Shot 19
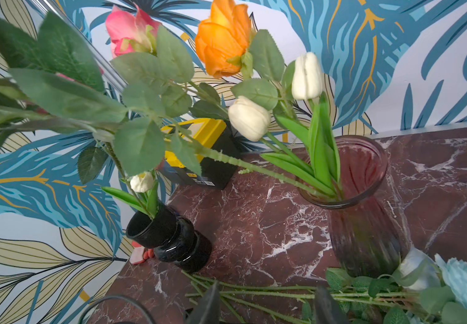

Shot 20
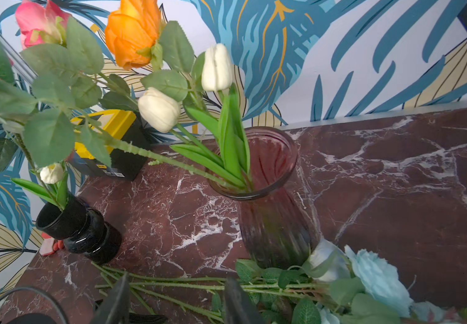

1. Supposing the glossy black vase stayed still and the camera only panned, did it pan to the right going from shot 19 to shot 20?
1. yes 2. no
1
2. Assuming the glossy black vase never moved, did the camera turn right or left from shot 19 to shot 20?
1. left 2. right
2
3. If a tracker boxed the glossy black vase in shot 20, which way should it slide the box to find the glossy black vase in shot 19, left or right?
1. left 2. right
2
